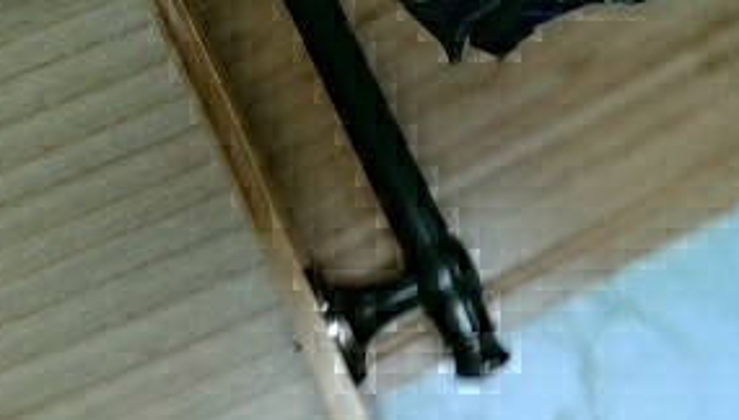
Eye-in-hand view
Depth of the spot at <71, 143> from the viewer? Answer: 398 millimeters
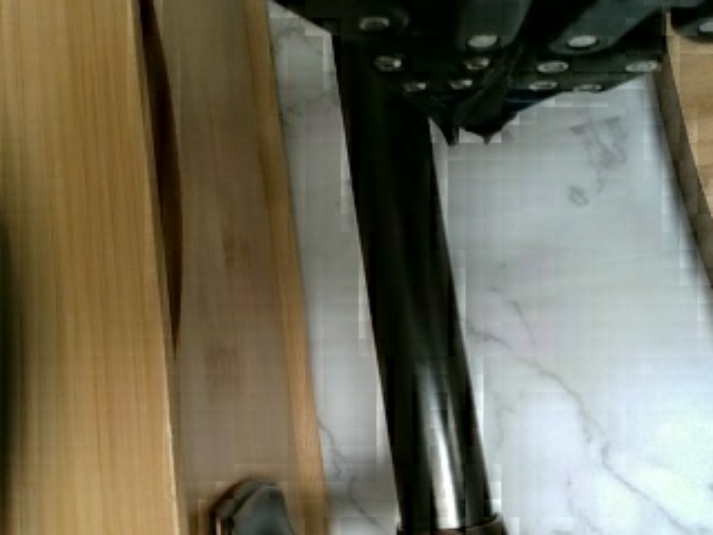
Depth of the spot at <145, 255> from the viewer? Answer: 127 millimeters
